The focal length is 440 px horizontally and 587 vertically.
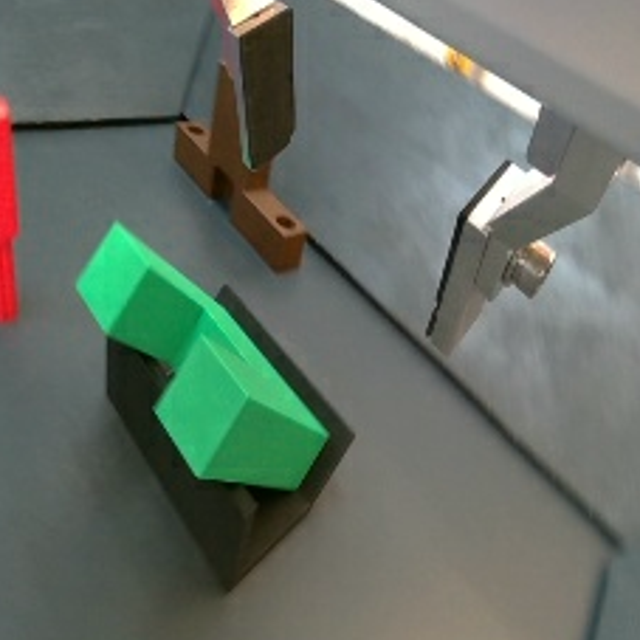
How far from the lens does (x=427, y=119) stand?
1.462 ft

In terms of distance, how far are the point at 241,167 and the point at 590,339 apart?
31.8 cm

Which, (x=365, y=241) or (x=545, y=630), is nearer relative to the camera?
(x=545, y=630)

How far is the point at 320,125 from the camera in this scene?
0.482m

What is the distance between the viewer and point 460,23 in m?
0.067

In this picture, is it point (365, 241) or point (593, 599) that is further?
point (365, 241)

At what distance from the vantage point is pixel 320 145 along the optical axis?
475 mm

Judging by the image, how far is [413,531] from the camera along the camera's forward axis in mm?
270

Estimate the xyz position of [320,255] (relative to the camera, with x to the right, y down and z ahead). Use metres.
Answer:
(0.000, -0.049, 0.446)

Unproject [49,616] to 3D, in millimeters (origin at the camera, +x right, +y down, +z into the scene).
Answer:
(-114, 94, 186)

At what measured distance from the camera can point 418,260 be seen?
409 millimetres

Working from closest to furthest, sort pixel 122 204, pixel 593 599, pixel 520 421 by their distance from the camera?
pixel 593 599 < pixel 520 421 < pixel 122 204

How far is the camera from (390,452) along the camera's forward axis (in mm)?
306

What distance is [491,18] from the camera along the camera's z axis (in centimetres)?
6.3

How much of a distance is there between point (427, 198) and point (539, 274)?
33.5 cm

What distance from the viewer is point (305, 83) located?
0.503m

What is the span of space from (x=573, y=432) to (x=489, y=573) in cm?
12.7

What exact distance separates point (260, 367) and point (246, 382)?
6.3cm

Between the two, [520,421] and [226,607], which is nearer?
[226,607]

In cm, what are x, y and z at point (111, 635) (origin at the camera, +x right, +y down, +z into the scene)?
(-8.9, 10.1, 18.8)

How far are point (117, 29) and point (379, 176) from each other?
1.038 feet

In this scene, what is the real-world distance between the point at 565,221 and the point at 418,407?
0.878 feet

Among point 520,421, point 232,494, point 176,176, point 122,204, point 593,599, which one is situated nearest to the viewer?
point 232,494
